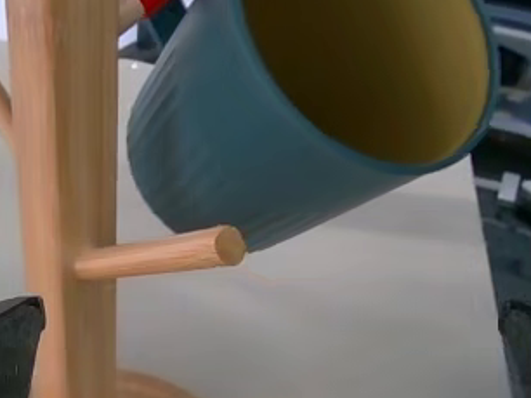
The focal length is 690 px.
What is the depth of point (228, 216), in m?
0.210
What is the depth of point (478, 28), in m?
0.195
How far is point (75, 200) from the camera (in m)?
0.182
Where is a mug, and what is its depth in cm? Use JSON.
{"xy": [261, 138], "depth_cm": 17.4}
